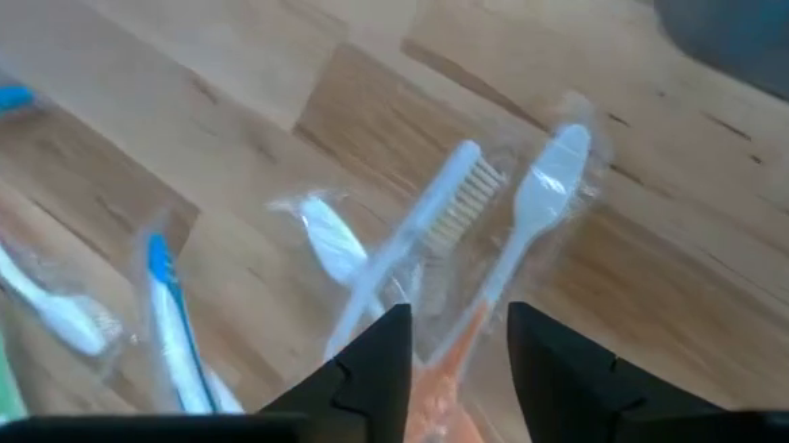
Plotting raw top-origin pixel (x, y) centers on a standard y-up chart, which point sits nearer the chart's top, the orange handle located at (441, 396) or the white toothbrush located at (416, 222)? the orange handle
If this picture were projected onto a translucent screen, which side would the orange-handled toothbrush located at (532, 222) be on for someone watching from behind it: right or left? left
